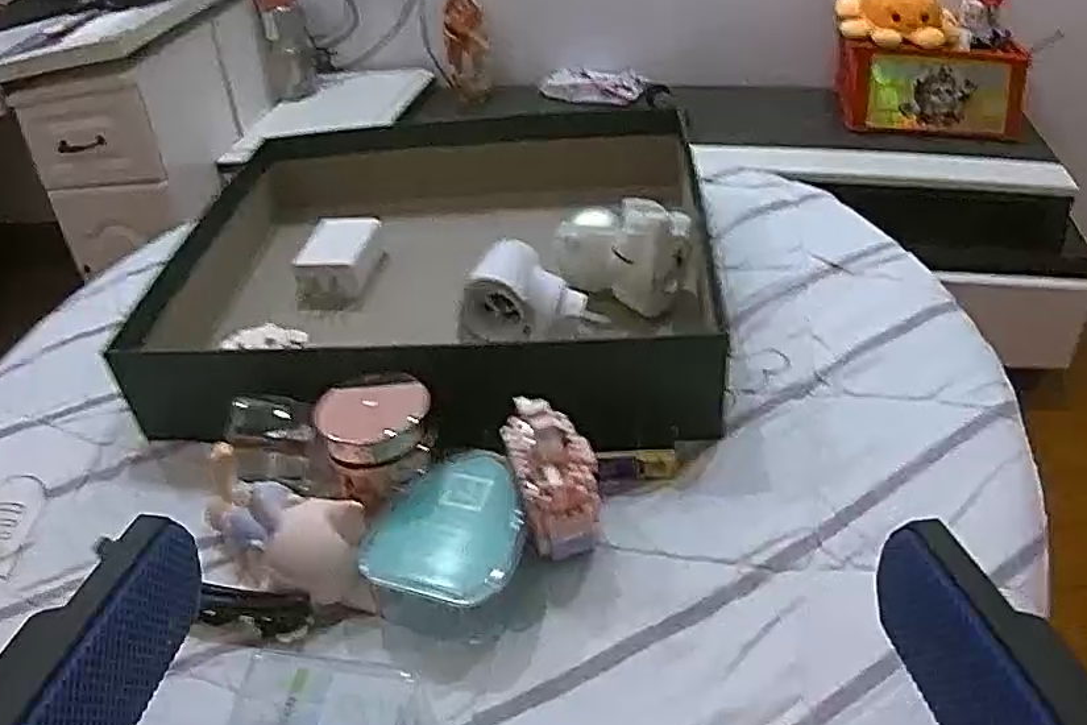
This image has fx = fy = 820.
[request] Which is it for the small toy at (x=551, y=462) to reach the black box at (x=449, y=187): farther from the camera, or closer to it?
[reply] farther
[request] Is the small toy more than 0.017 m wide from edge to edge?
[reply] yes
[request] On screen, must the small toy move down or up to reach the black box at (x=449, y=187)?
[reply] up
